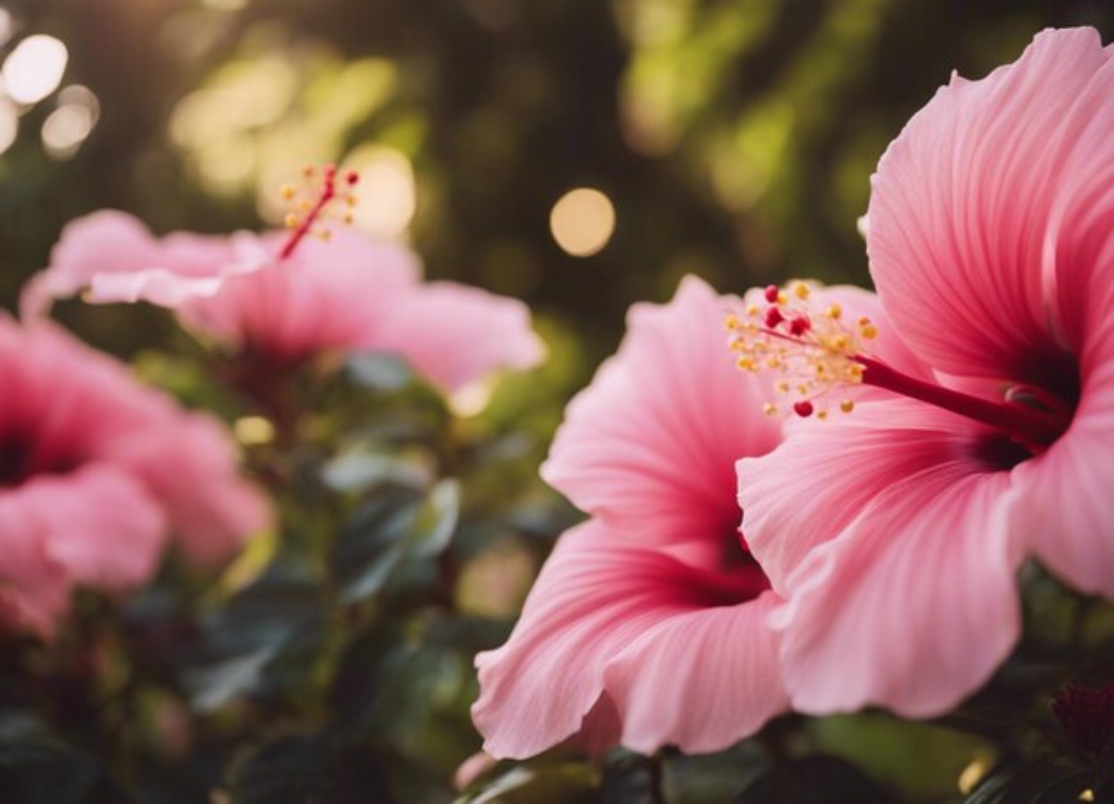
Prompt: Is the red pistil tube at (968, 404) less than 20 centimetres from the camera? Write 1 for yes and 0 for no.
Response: 0

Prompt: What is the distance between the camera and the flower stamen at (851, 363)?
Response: Approximately 32.0 centimetres

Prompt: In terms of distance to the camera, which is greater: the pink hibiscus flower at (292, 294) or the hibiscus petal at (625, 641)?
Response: The pink hibiscus flower

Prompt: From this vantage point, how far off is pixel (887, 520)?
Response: Approximately 29.8 centimetres

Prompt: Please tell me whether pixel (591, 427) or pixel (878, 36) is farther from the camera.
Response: Pixel (878, 36)

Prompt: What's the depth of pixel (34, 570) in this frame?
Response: Approximately 41.0 centimetres

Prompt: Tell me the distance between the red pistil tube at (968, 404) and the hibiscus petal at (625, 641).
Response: Approximately 6.9 centimetres

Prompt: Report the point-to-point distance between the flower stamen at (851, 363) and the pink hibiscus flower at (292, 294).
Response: Approximately 16.5 centimetres

